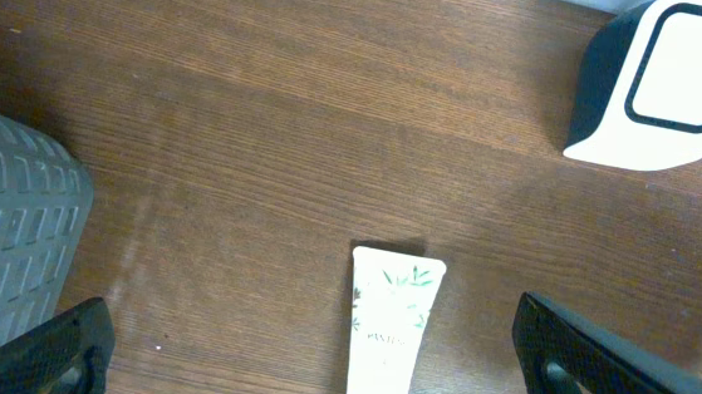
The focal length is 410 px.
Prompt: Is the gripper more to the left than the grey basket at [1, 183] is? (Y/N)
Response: N

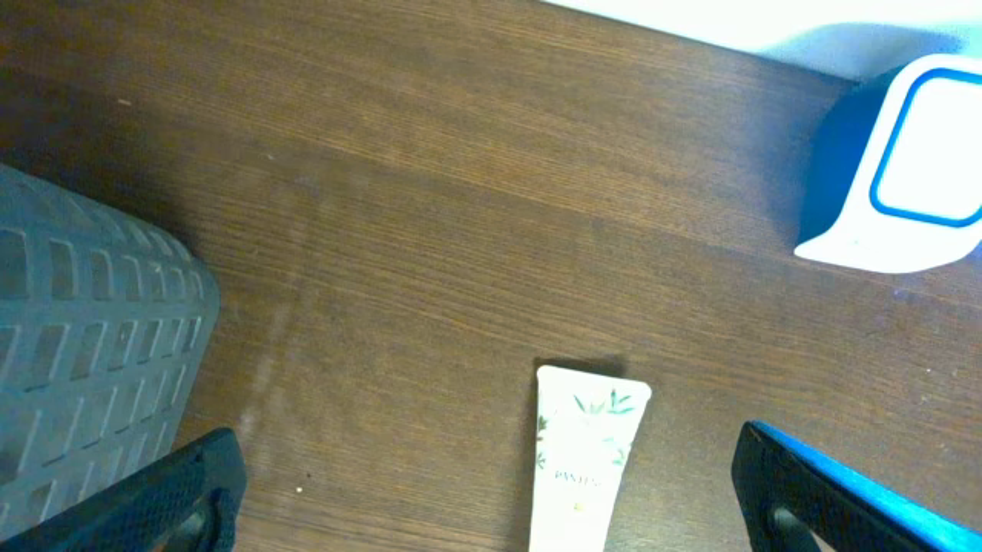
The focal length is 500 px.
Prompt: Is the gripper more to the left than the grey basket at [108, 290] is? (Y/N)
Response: N

